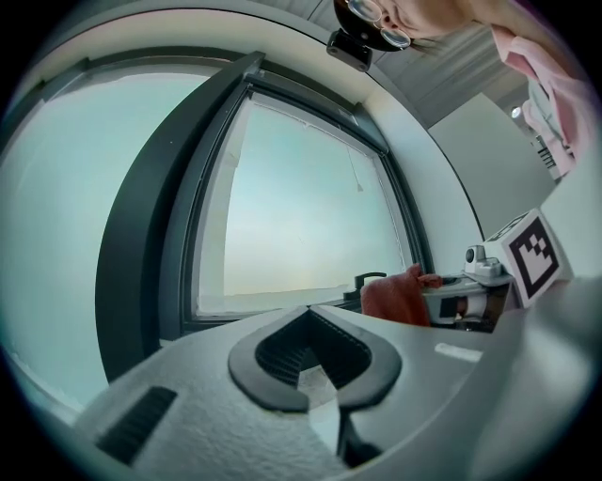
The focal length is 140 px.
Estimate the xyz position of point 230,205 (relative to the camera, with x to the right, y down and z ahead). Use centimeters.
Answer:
(-16.8, -7.7, 30.6)

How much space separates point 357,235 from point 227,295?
0.426 meters

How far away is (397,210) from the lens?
656 mm

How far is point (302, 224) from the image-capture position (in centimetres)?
38.2

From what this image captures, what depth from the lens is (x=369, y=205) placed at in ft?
1.922

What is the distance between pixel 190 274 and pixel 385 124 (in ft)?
4.564

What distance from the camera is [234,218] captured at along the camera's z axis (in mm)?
301

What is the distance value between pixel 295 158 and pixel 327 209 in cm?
21.7

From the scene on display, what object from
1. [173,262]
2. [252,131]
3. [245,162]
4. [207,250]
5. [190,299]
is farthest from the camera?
[252,131]

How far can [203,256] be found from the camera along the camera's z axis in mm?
244

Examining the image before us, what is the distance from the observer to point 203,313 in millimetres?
211

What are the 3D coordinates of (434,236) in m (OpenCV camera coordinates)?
(0.633, -0.009, 0.547)

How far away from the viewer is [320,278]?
34.9 centimetres

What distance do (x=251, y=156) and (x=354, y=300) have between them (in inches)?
19.87

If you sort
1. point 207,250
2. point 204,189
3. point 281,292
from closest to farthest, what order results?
point 204,189 → point 207,250 → point 281,292

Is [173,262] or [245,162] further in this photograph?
[245,162]

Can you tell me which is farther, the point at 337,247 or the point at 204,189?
the point at 337,247

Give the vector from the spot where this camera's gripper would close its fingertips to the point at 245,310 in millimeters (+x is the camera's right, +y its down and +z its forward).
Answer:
(-120, 89, 141)

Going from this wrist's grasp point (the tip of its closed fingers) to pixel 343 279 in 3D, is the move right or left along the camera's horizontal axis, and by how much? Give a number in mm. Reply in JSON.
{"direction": "right", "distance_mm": 106}

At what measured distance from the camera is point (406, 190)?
2.148ft

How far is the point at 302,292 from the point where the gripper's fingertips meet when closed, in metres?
0.219

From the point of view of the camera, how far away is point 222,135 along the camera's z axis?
267 millimetres

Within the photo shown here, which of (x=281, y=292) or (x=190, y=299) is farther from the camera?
(x=281, y=292)

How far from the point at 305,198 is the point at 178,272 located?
0.359m

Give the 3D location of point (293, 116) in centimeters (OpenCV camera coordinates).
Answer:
(-3.9, -51.1, 48.6)

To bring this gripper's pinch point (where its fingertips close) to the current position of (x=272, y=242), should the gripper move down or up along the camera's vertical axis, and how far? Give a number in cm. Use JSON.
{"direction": "up", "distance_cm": 4.2}

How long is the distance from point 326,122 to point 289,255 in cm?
60.3
